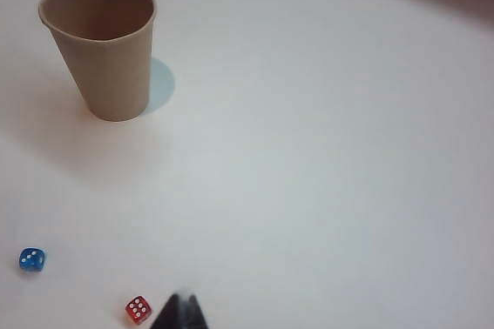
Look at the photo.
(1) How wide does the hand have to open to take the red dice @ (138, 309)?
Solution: around 0.012 meters
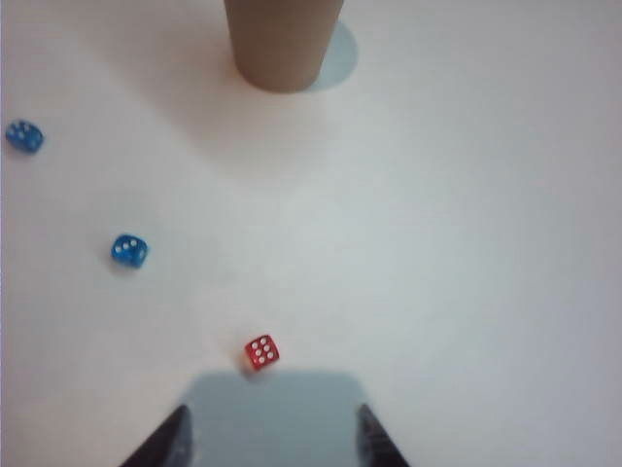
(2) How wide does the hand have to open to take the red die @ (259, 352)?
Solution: around 0.012 meters
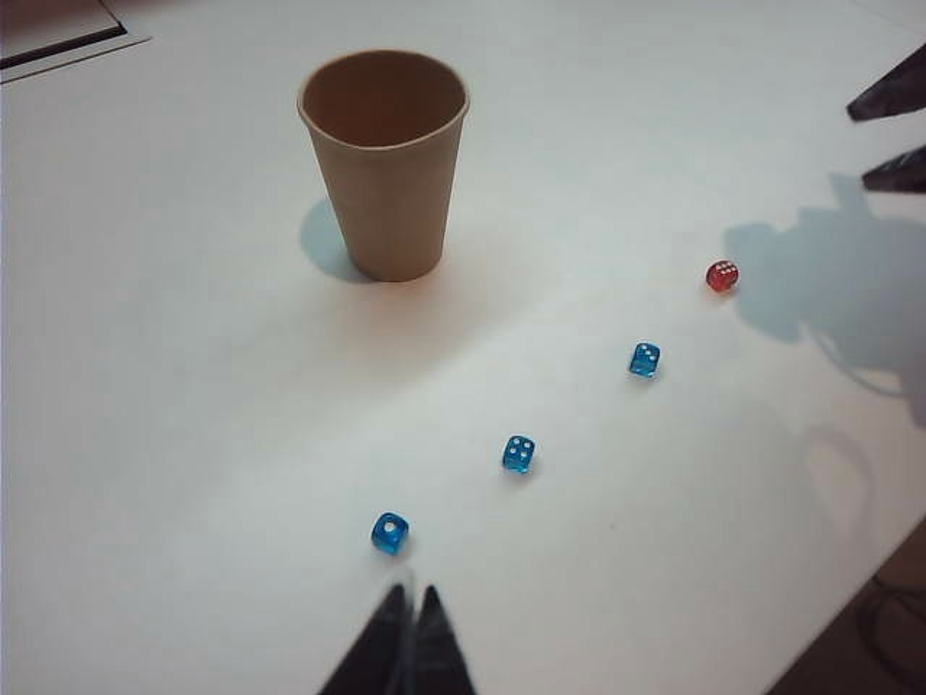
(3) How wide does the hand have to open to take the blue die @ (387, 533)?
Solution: around 0.014 meters
